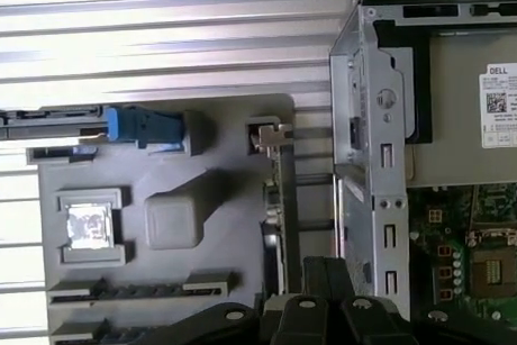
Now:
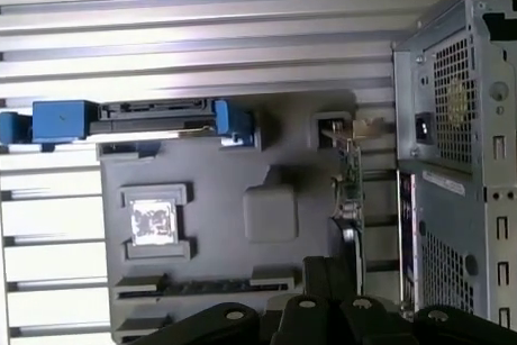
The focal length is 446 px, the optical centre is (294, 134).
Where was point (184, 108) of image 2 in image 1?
[81, 115]
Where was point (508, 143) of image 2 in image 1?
[396, 151]
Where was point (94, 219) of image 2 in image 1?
[32, 223]
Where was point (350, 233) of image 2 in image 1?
[273, 238]
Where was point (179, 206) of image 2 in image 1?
[115, 210]
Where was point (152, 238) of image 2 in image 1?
[87, 243]
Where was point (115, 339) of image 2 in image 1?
[50, 344]
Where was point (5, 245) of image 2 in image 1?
out of view
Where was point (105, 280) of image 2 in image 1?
[42, 284]
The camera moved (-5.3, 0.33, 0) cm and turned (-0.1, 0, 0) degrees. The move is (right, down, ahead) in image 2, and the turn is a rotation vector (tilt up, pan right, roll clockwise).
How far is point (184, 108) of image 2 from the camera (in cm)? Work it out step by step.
Same point in image 1: (81, 115)
Lens distortion: small
With the camera's turn undone = (81, 115) rotated by (0.1, 0, 0) degrees = (81, 114)
Disparity in x = 81 - 184 = -103 px
Pixels from centre = 81 - 294 = -213 px
Depth = (focal length · move right - pixels from centre · move ahead) / disparity = (446 · (-5.3) - (-213) · 0) / (-103) = (-2363.8 - 0) / (-103) = -2363.8 / (-103) = 22.9 cm
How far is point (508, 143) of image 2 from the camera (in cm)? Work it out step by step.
Same point in image 1: (396, 151)
Lens distortion: small
With the camera's turn undone = (396, 151) rotated by (0.1, 0, 0) degrees = (396, 150)
Disparity in x = 396 - 508 = -112 px
Pixels from centre = 396 - 294 = 102 px
Depth = (focal length · move right - pixels from centre · move ahead) / disparity = (446 · (-5.3) - 102 · 0) / (-112) = (-2363.8 - 0) / (-112) = -2363.8 / (-112) = 21.1 cm
